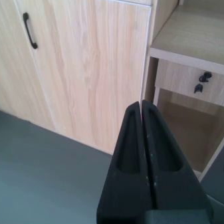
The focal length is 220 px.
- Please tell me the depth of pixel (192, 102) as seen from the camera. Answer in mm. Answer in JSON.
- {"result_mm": 1172}
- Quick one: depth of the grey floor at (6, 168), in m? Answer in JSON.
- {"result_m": 1.106}
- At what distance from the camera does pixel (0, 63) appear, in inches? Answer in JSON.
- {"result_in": 37.2}
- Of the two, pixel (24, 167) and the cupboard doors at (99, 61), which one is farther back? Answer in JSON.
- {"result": "pixel (24, 167)"}
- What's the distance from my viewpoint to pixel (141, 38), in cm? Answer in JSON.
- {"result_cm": 60.7}
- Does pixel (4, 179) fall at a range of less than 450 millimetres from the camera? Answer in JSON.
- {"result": false}
